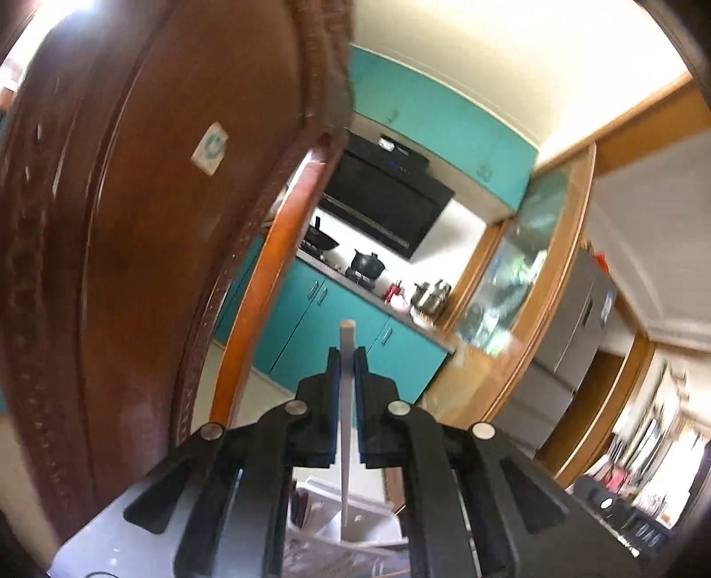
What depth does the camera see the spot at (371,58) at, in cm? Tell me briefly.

The camera sees the spot at (371,58) at a depth of 155.3cm.

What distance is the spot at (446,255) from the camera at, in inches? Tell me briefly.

Relative to the camera, the spot at (446,255) sits at a depth of 79.5in.

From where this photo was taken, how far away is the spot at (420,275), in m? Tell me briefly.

Along the camera's viewing axis, the spot at (420,275) is 2.002m out.

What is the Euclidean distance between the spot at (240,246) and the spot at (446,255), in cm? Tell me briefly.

Taking depth into account, the spot at (240,246) and the spot at (446,255) are 203.4cm apart.

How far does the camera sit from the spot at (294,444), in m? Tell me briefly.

Measured from the camera, the spot at (294,444) is 0.069m away.

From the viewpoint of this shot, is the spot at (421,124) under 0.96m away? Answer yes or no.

No

